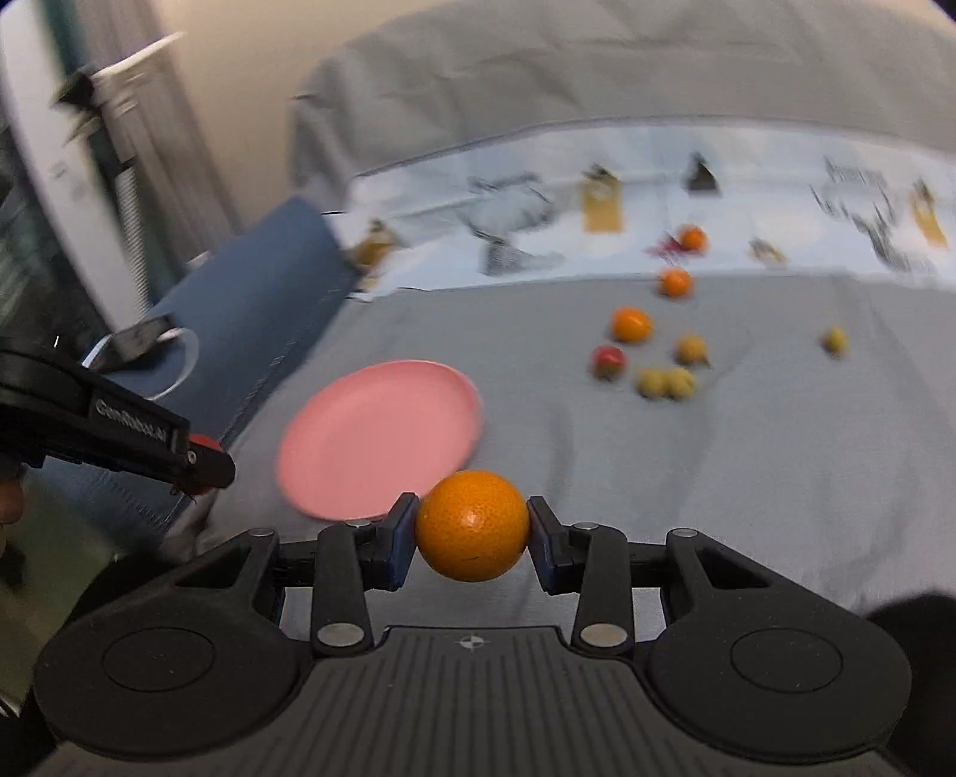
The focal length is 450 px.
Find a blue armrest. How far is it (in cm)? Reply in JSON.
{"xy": [260, 303], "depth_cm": 50.9}
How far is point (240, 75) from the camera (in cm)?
74.9
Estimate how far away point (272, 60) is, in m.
0.721
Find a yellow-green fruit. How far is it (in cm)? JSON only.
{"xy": [682, 384], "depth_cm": 36.2}
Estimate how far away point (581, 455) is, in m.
0.351
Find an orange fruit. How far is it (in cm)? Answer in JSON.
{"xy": [472, 524], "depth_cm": 11.9}
